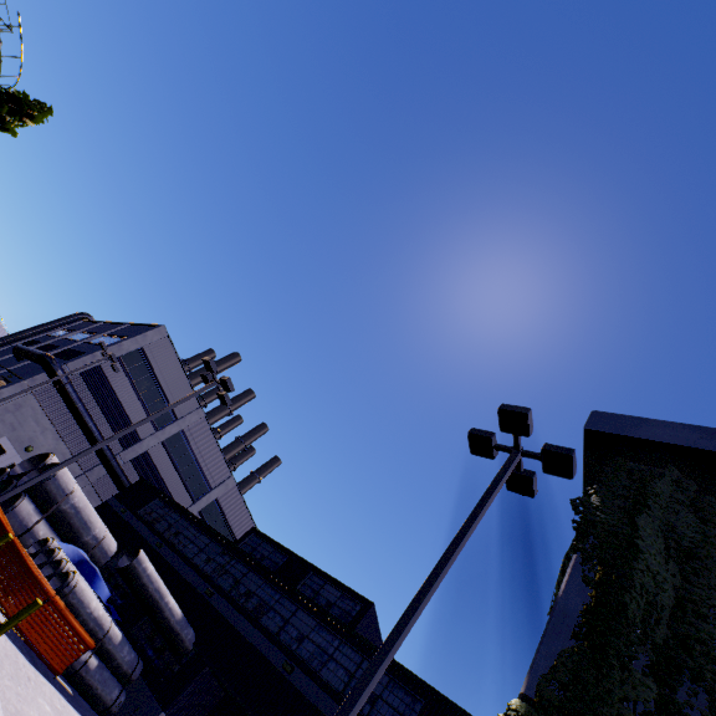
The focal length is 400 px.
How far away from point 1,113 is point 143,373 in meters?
23.7

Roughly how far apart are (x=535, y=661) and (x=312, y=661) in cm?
1331

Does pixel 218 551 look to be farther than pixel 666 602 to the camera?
Yes

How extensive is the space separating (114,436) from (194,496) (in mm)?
24161

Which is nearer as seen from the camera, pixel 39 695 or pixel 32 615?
pixel 39 695

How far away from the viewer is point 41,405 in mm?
27801

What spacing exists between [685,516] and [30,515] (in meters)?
23.0

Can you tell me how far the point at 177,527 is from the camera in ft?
79.9

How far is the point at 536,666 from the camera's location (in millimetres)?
5008

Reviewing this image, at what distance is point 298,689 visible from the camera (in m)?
14.1

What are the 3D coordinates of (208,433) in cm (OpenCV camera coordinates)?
(-1409, 720, 3731)

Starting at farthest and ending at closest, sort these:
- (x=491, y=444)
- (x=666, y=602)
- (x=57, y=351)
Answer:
(x=57, y=351) → (x=491, y=444) → (x=666, y=602)

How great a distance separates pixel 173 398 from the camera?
34726mm

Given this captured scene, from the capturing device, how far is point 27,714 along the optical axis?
8.69 m

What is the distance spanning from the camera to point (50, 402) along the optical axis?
93.0ft

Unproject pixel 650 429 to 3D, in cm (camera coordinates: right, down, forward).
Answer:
(570, 141, 764)

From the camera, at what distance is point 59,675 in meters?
12.4

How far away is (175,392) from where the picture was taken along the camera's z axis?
114 ft

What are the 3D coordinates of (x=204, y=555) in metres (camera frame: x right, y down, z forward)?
(-8.49, 10.96, 21.65)

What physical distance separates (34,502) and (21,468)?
145 inches

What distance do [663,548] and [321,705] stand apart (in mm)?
13310

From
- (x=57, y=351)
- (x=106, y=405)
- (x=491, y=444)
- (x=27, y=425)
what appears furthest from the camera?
(x=57, y=351)

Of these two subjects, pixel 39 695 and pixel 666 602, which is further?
pixel 39 695
